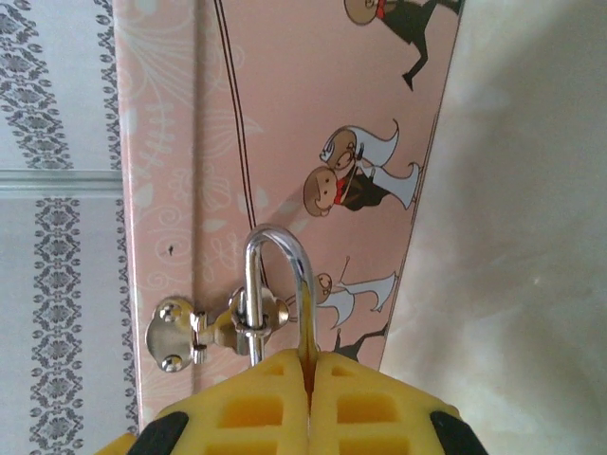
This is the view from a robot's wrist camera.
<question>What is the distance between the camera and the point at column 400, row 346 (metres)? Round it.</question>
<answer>Roughly 0.13 m from the viewpoint.</answer>
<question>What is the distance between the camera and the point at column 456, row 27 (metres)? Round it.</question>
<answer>Roughly 0.10 m from the viewpoint.</answer>
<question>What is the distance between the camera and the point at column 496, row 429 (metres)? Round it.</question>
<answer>Roughly 0.10 m from the viewpoint.</answer>
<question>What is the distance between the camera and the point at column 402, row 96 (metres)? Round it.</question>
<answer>Roughly 0.10 m from the viewpoint.</answer>
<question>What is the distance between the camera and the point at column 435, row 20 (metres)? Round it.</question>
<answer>Roughly 0.10 m from the viewpoint.</answer>
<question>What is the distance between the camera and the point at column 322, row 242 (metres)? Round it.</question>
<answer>Roughly 0.11 m from the viewpoint.</answer>
